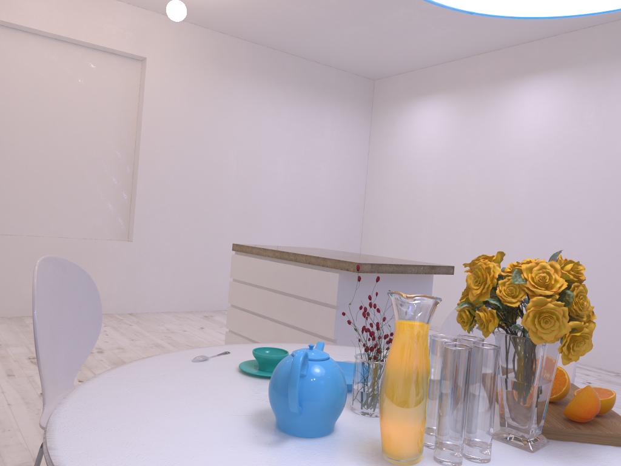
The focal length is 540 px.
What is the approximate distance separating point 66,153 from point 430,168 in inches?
149

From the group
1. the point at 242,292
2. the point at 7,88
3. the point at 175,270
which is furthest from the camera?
the point at 175,270

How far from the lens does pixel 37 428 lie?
2369mm

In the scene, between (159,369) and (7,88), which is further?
(7,88)

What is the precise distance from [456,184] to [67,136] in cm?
391

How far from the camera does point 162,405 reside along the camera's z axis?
3.30 feet

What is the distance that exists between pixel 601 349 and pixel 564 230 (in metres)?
1.05

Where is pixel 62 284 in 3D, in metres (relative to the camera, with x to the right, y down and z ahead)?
(-0.73, 0.15, 1.59)

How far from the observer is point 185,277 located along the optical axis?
5.54 meters

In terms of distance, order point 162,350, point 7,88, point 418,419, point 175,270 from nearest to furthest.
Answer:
point 418,419
point 162,350
point 7,88
point 175,270

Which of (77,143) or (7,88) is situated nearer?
(7,88)

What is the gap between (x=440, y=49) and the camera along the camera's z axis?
18.4ft

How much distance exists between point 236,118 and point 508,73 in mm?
2823

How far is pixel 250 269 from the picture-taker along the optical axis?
310 cm

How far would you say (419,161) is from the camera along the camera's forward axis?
6229mm

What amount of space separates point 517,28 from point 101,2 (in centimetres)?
380

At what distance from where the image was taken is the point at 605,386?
3.92 meters

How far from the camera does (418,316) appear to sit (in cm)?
82

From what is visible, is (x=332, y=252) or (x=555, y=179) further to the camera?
(x=555, y=179)

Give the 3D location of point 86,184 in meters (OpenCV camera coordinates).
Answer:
(-2.11, -0.45, 5.05)

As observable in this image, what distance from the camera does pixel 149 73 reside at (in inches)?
205

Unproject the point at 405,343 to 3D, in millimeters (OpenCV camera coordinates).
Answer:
(144, 168, 817)

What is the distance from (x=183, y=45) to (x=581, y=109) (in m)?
3.81
